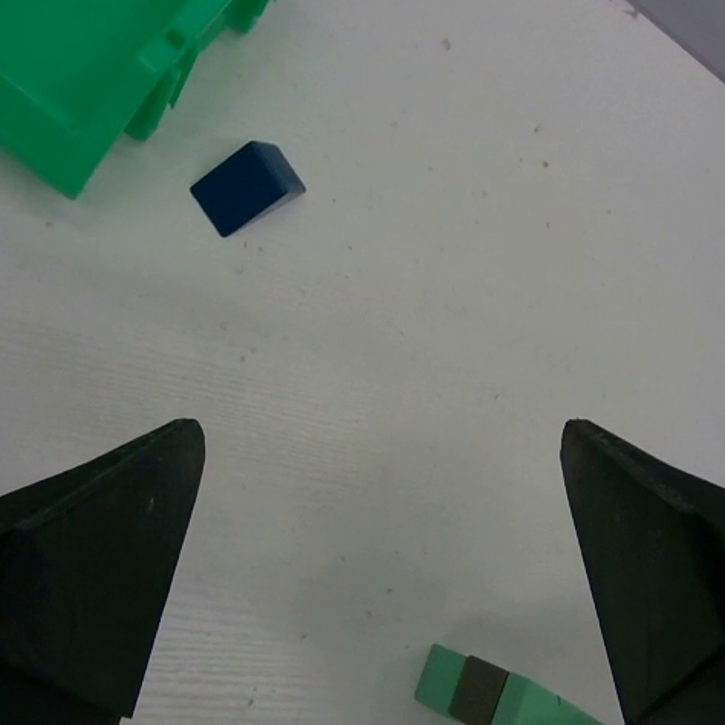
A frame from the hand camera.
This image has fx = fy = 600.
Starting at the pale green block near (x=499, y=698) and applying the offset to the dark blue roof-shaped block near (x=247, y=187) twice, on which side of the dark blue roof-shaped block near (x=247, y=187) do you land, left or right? left
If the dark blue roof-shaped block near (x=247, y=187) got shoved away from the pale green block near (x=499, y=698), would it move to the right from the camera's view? no
